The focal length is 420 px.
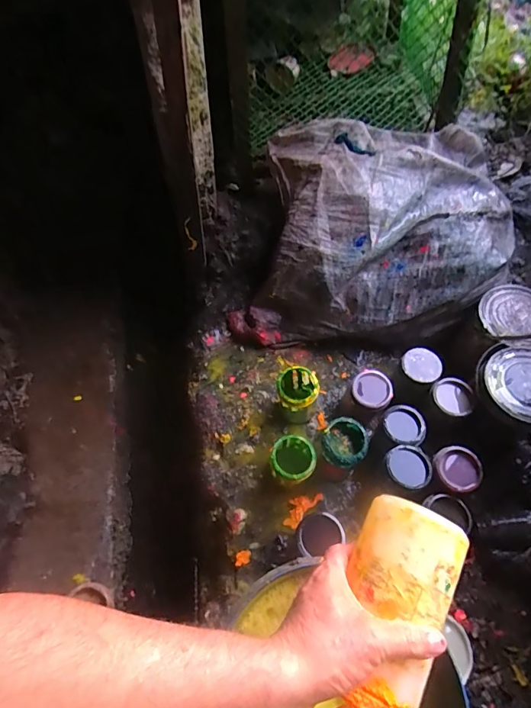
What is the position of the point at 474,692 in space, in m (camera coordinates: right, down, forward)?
(0.392, 0.633, 0.793)

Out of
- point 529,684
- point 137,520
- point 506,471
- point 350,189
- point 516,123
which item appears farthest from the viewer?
point 516,123

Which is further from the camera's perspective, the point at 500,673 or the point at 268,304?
the point at 268,304

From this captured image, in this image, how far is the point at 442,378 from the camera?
3.174ft

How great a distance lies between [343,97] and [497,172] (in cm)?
61.1

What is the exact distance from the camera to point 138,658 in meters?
0.291

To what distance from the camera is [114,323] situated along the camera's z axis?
1.536m

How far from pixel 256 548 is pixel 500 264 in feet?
2.806

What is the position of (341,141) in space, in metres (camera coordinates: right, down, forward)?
(0.215, -0.601, 1.200)

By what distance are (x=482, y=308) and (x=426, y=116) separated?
69.6 cm

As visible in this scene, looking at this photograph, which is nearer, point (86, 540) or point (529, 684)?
point (529, 684)

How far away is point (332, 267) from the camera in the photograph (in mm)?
1068

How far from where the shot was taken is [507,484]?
0.971 metres

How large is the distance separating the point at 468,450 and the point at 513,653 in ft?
1.325

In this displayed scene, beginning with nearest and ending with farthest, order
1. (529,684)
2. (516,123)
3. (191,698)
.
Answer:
1. (191,698)
2. (529,684)
3. (516,123)

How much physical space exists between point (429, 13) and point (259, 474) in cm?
121.3

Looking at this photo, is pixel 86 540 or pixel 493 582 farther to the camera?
pixel 86 540

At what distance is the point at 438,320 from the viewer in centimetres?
107.7

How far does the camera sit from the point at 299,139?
47.78 inches

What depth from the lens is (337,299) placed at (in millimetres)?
1088

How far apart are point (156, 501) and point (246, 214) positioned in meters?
0.932

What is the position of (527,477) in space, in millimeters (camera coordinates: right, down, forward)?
(594, 279, 961)

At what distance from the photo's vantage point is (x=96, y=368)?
1.465m
